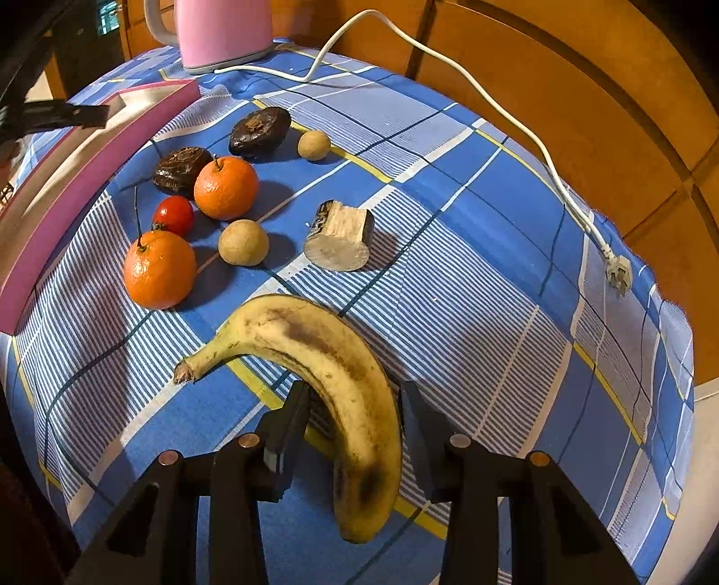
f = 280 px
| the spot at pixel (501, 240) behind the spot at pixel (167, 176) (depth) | 4.3 centimetres. |
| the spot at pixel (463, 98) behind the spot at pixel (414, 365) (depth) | 12.1 centimetres. |
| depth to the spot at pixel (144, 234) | 10.1 centimetres. |
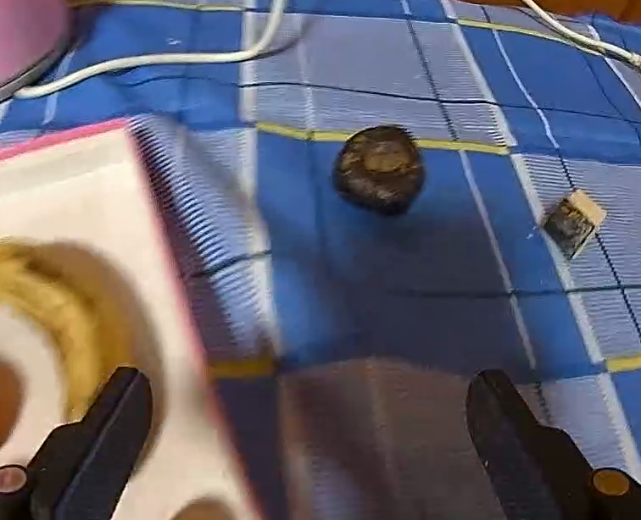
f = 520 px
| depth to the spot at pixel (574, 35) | 41.4 centimetres. |
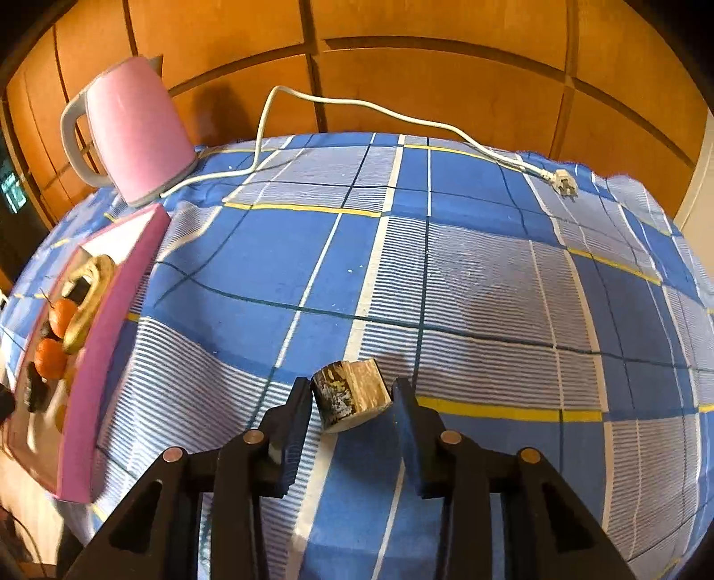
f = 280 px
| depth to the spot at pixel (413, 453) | 7.6 centimetres. |
